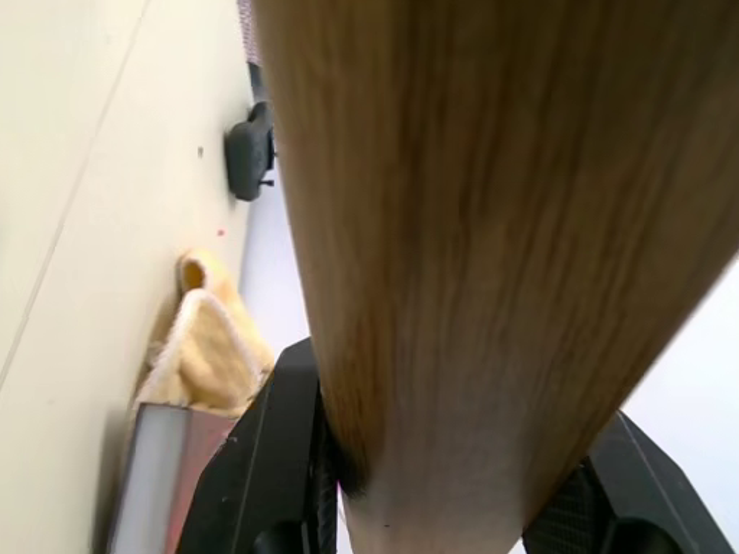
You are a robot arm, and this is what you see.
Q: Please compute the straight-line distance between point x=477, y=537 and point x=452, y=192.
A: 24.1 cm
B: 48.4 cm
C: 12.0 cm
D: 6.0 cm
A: D
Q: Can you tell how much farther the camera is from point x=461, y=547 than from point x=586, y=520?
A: 2.1 cm.
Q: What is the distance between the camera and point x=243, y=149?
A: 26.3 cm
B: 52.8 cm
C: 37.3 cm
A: B
